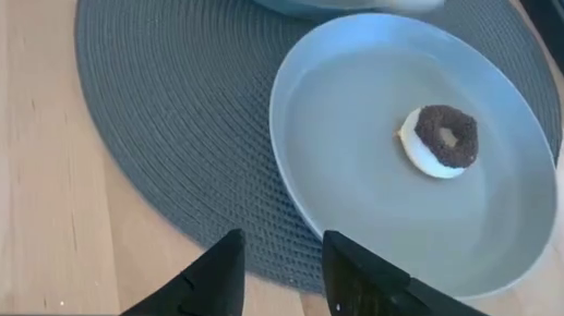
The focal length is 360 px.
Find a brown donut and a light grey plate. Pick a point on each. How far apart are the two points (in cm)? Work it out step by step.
Brown donut: at (440, 116), depth ≈ 22.6 cm
Light grey plate: at (459, 229), depth ≈ 22.4 cm
Offset across the image ≈ 7.4 cm
Depth offset = 22.6 - 22.4 = 0.2 cm
Distance = √(offset across the image² + depth offset²) = √(7.4² + 0.2²) = 7.4 cm
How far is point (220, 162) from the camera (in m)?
0.21
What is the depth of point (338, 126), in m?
0.23
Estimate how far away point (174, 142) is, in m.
0.21
